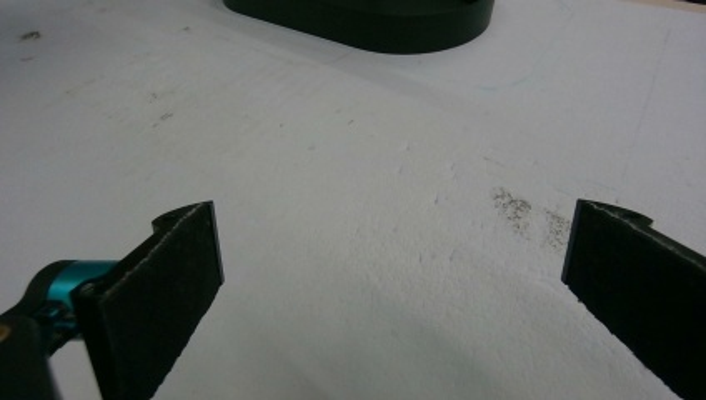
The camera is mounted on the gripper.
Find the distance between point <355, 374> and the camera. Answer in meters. It's roughly 0.130 meters from the lens.
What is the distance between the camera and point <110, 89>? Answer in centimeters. It's 27.4 centimeters away.
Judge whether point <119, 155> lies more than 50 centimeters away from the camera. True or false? False.
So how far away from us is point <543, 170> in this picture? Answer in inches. It's 7.5 inches away.
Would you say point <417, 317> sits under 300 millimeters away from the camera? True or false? True.
